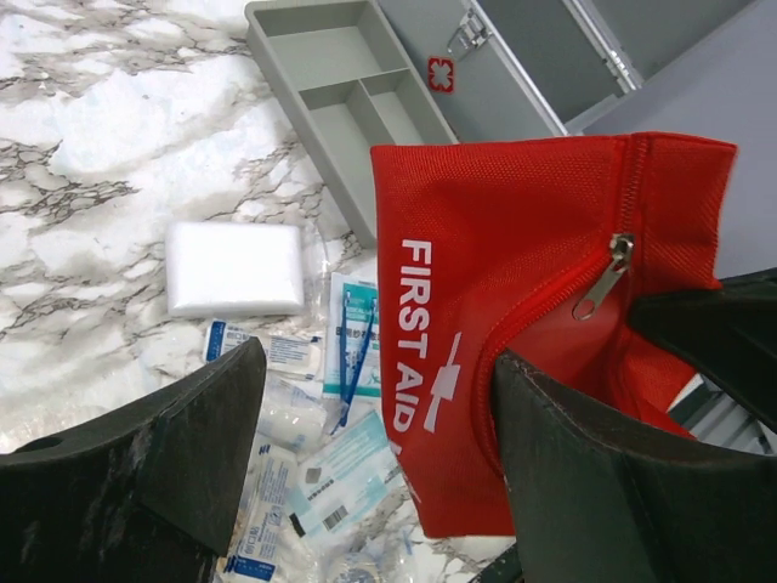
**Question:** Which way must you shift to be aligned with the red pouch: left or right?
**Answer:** Right

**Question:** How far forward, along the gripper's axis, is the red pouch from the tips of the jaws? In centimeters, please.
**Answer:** Approx. 4.8 centimeters

